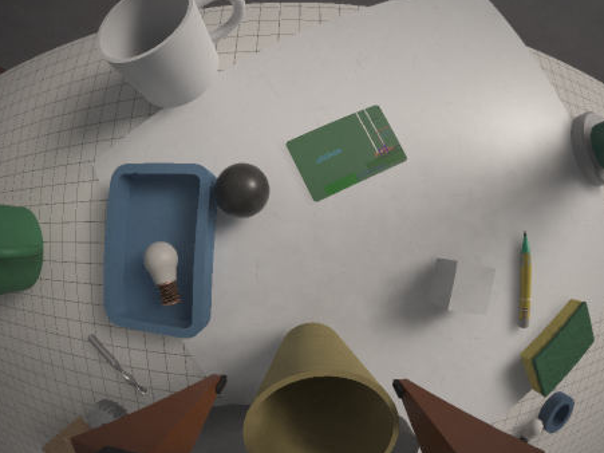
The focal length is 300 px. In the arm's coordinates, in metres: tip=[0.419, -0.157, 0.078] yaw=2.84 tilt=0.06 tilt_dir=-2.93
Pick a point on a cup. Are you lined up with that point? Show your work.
Cup: at (319, 412)
Spot straight below the gripper: (305, 334)
Offset right in the image ≈ 0.010 m
Offset up in the image ≈ -0.044 m
Image right, in the arm's axes = (cos(yaw), sin(yaw)) = (cos(2.84), sin(2.84)) = (-0.955, 0.297)
Image up, in the arm's axes = (-sin(yaw), cos(yaw)) = (-0.297, -0.955)
Move = offset right × image right + offset up × image up = 0.010 × (-0.955, 0.297) + (-0.044) × (-0.297, -0.955) = (0.004, 0.045) m
Goal = tip + move = (0.419, -0.157) + (0.004, 0.045) = (0.423, -0.112) m
Length of the move = √(0.004² + 0.045²) = 0.045 m
Lined up (within 0.02 m)? 0.045 ≥ 0.02, so no
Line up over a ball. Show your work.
Ball: at (241, 190)
Spot straight below the gripper: (305, 334)
Offset right in the image ≈ -0.044 m
Offset up in the image ≈ 0.105 m
Image right, in the arm's axes = (cos(yaw), sin(yaw)) = (cos(2.84), sin(2.84)) = (-0.955, 0.297)
Image up, in the arm's axes = (-sin(yaw), cos(yaw)) = (-0.297, -0.955)
Move = offset right × image right + offset up × image up = -0.044 × (-0.955, 0.297) + 0.105 × (-0.297, -0.955) = (0.011, -0.113) m
Goal = tip + move = (0.419, -0.157) + (0.011, -0.113) = (0.430, -0.270) m
Length of the move = √(0.011² + (-0.113)²) = 0.114 m
Lined up already (within 0.02 m)? 0.114 ≥ 0.02, so no
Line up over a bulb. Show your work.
Bulb: at (164, 270)
Spot straight below the gripper: (305, 334)
Offset right in the image ≈ -0.105 m
Offset up in the image ≈ 0.050 m
Image right, in the arm's axes = (cos(yaw), sin(yaw)) = (cos(2.84), sin(2.84)) = (-0.955, 0.297)
Image up, in the arm's axes = (-sin(yaw), cos(yaw)) = (-0.297, -0.955)
Move = offset right × image right + offset up × image up = -0.105 × (-0.955, 0.297) + 0.050 × (-0.297, -0.955) = (0.085, -0.079) m
Goal = tip + move = (0.419, -0.157) + (0.085, -0.079) = (0.504, -0.236) m
Length of the move = √(0.085² + (-0.079)²) = 0.116 m
Lined up already (within 0.02 m)? 0.116 ≥ 0.02, so no
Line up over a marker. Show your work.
Marker: at (525, 283)
Spot straight below the gripper: (305, 334)
Offset right in the image ≈ 0.204 m
Offset up in the image ≈ 0.037 m
Image right, in the arm's axes = (cos(yaw), sin(yaw)) = (cos(2.84), sin(2.84)) = (-0.955, 0.297)
Image up, in the arm's axes = (-sin(yaw), cos(yaw)) = (-0.297, -0.955)
Move = offset right × image right + offset up × image up = 0.204 × (-0.955, 0.297) + 0.037 × (-0.297, -0.955) = (-0.206, 0.025) m
Goal = tip + move = (0.419, -0.157) + (-0.206, 0.025) = (0.213, -0.132) m
Length of the move = √((-0.206)² + 0.025²) = 0.208 m
Lined up already (within 0.02 m)? 0.208 ≥ 0.02, so no
